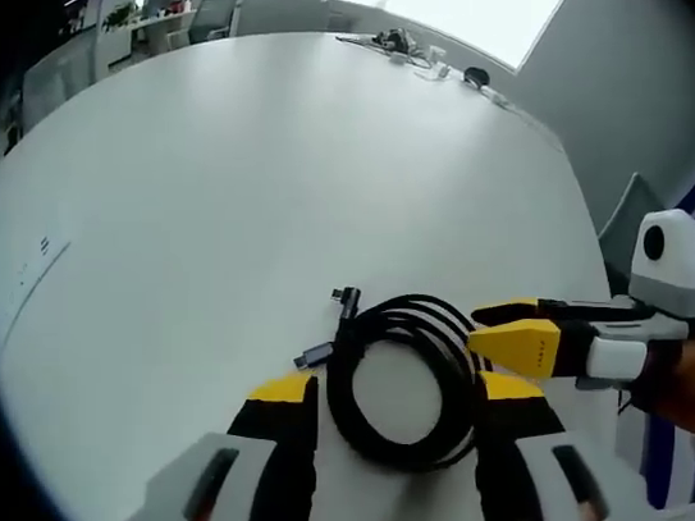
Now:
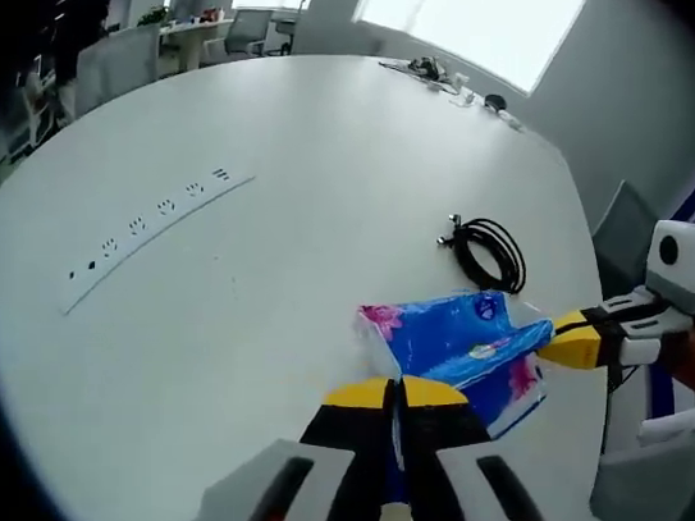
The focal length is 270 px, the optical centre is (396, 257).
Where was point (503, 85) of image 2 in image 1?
[487, 60]
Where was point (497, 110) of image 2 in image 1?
[479, 86]
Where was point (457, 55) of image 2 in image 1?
[436, 30]
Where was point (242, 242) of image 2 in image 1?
out of view
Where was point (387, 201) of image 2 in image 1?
[219, 267]
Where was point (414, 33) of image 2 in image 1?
[388, 9]
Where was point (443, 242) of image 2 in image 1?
[310, 360]
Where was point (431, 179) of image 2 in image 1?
[334, 197]
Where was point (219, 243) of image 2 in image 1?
out of view
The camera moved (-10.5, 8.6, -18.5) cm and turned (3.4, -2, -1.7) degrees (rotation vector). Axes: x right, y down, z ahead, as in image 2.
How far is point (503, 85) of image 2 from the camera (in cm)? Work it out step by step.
In image 1: (487, 60)
Lens distortion: too large to triangulate
Depth by eye ≈ 163.6 cm
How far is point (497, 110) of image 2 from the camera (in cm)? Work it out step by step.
In image 1: (479, 86)
Lens distortion: too large to triangulate
Depth by eye ≈ 119.1 cm
